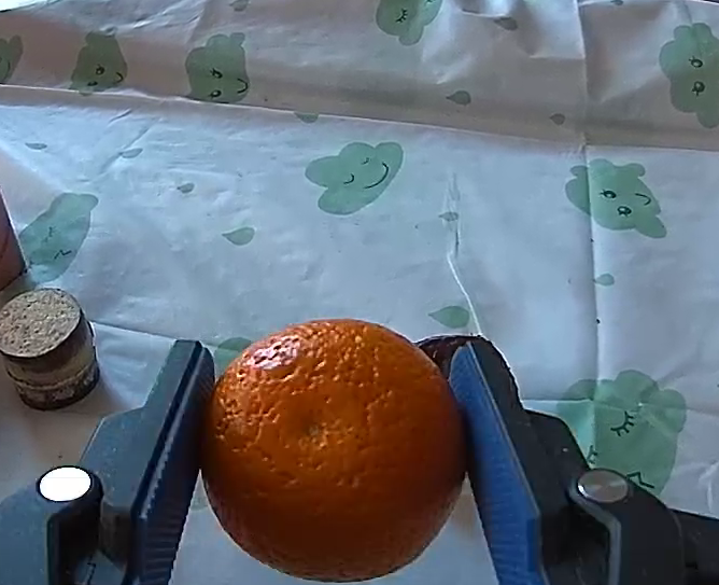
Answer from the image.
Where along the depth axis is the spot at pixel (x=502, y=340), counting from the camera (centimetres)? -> Roughly 22.4 centimetres.
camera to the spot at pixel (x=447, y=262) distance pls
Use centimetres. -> Somewhere near 25.9 centimetres.
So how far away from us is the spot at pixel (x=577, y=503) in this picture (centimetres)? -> Around 7.8 centimetres.
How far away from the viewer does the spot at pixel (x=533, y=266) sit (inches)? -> It's about 10.0 inches away.
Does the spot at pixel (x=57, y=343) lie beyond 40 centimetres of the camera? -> no
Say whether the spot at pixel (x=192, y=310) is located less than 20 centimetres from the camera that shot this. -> no
